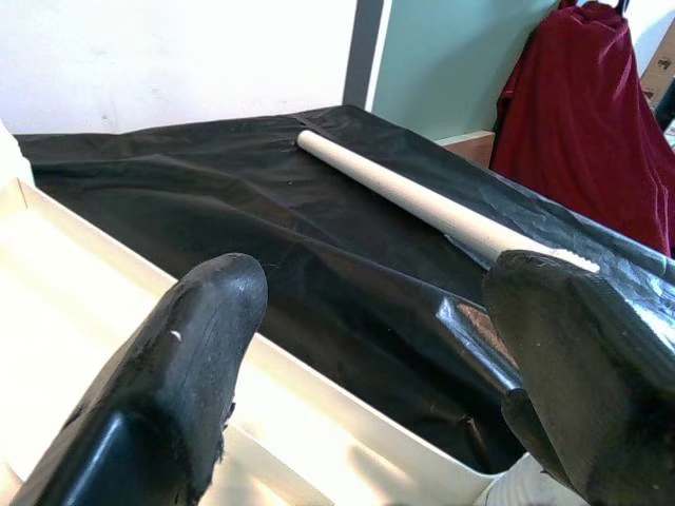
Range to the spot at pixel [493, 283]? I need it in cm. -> Roughly 10.0 cm.
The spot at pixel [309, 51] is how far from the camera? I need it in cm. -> Roughly 68.3 cm.
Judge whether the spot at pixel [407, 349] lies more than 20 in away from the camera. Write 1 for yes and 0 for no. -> 0
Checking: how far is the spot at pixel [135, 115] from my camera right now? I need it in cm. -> Roughly 55.2 cm.
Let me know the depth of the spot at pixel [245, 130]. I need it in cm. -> Roughly 63.8 cm.
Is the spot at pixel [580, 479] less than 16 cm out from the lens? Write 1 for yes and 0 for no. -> 1
